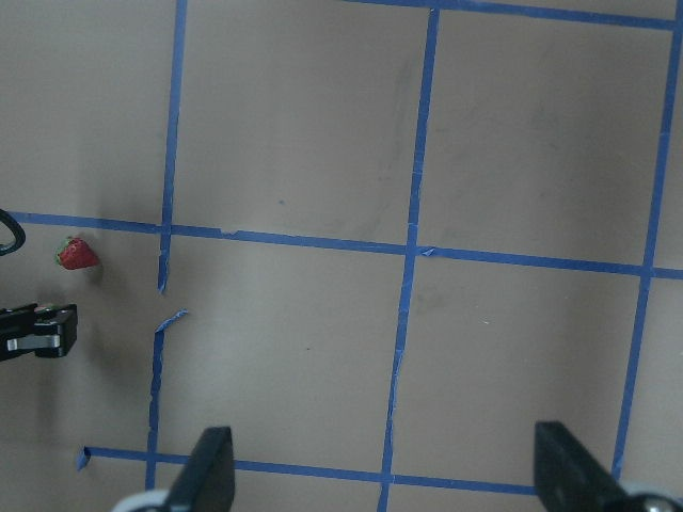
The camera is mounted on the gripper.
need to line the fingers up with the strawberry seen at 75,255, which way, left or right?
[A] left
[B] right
A
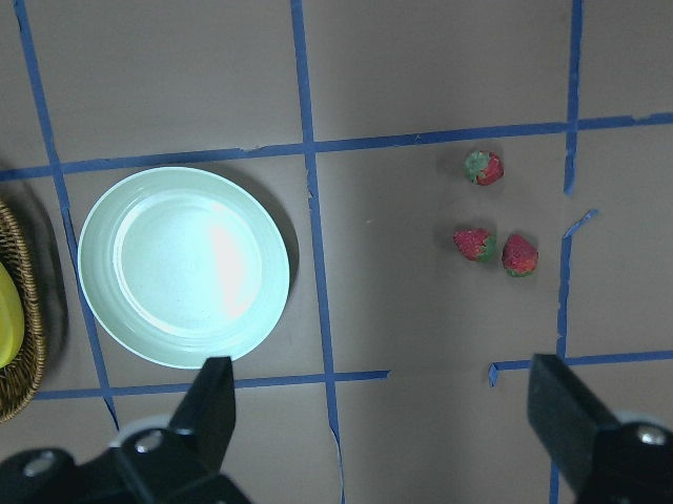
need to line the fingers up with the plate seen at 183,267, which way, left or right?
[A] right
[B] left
B
